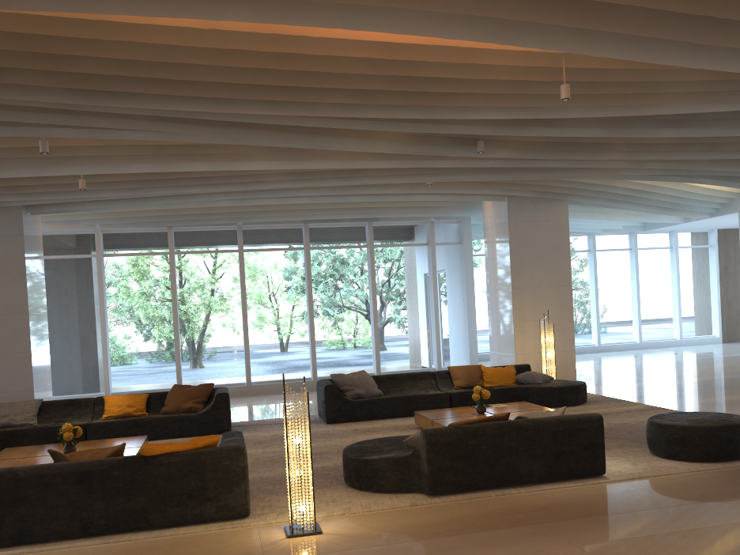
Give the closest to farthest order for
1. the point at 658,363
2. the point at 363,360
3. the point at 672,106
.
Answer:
the point at 672,106, the point at 363,360, the point at 658,363

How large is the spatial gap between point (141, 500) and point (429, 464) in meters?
2.31

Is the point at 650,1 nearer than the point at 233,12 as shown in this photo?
No

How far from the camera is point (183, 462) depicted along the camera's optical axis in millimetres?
5390

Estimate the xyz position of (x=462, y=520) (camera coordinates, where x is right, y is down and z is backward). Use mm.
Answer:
(699, 1829, -5164)

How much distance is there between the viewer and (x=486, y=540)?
4.70m

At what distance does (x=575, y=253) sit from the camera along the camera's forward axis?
2061cm

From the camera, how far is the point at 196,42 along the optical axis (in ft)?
19.2

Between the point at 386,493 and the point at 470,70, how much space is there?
13.1 ft

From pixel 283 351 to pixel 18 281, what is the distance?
5355 mm

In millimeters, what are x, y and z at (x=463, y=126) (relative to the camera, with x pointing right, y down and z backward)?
(1033, -1661, -7829)

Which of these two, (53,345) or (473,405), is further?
(53,345)

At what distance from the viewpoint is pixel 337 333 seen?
15.1m

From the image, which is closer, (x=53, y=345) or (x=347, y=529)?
(x=347, y=529)

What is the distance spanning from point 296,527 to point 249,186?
6299 mm

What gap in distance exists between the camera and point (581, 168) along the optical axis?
10.8 m

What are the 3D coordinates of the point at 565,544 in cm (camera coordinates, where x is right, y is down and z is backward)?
(130, 177, -452)

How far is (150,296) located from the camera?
46.9 feet

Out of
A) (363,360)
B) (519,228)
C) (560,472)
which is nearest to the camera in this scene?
(560,472)

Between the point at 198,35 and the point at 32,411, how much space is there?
20.2ft

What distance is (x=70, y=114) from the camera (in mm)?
6668

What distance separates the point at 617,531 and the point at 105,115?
18.8 ft

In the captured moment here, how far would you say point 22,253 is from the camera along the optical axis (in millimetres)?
11377
